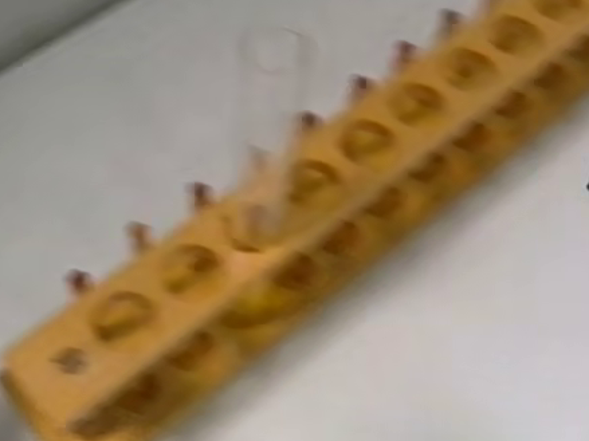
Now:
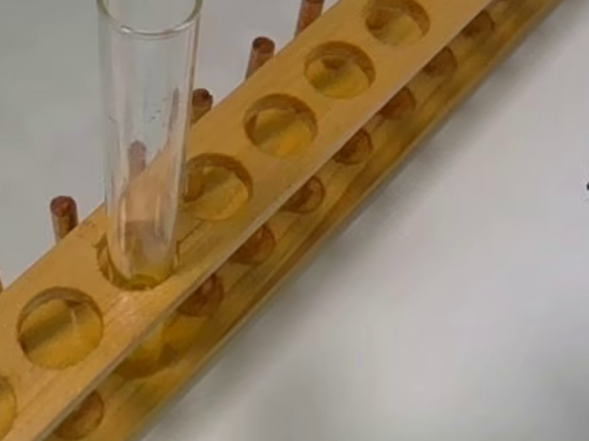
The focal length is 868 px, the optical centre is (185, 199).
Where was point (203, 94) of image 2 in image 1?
[310, 115]
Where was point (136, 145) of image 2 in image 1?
[256, 149]
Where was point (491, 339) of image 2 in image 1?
[532, 334]
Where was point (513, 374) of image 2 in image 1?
[547, 364]
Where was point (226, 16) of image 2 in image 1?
[338, 55]
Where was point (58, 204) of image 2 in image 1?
[192, 187]
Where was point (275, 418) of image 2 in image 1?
[347, 376]
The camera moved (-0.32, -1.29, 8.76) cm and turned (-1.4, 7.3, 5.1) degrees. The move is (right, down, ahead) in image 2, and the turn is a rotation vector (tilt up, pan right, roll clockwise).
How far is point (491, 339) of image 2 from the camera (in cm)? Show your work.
Match in image 1: (532, 334)
Lens distortion: small
Without the rotation = (532, 334) rotated by (1.4, -7.3, -5.1) degrees = (418, 282)
Shift in x = 418 - 491 = -73 px
Pixels from centre = 418 - 185 = 233 px
Depth = (focal length * move right - pixels from centre * move ahead) / shift = (868 * (-0.32) - 233 * 8.76) / (-73) = (-277.76 - 2041.08) / (-73) = -2318.84 / (-73) = 31.8 cm
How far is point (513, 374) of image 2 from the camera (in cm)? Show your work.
Match in image 1: (547, 364)
Lens distortion: small
Without the rotation = (547, 364) rotated by (1.4, -7.3, -5.1) degrees = (434, 309)
Shift in x = 434 - 513 = -79 px
Pixels from centre = 434 - 185 = 249 px
Depth = (focal length * move right - pixels from centre * move ahead) / shift = (868 * (-0.32) - 249 * 8.76) / (-79) = (-277.76 - 2181.24) / (-79) = -2459 / (-79) = 31.1 cm
